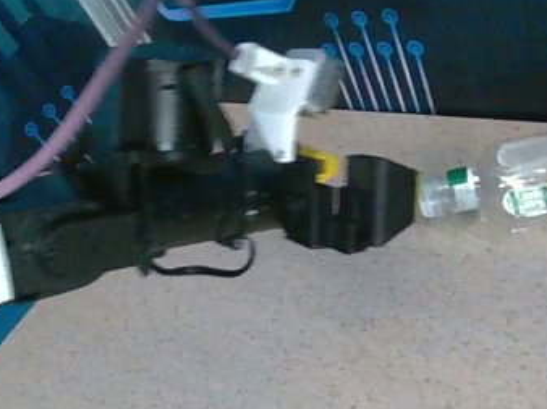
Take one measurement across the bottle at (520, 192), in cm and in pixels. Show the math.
Actual size ≈ 7.4 cm
Endpoints: (504, 144), (530, 222)
Size in pixels = √((530 − 504)² + (222 − 144)²) = 82 px
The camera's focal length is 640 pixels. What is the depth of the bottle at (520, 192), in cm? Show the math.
Depth = focal length × actual size ÷ size in pixels = 640 × 7.4 ÷ 82 = 57.8 cm
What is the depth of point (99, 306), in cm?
73.4
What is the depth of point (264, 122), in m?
0.437
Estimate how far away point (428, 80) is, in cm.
68.2
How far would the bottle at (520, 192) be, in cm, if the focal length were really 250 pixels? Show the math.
Depth = focal length × actual size ÷ size in pixels = 250 × 7.4 ÷ 82 = 22.6 cm
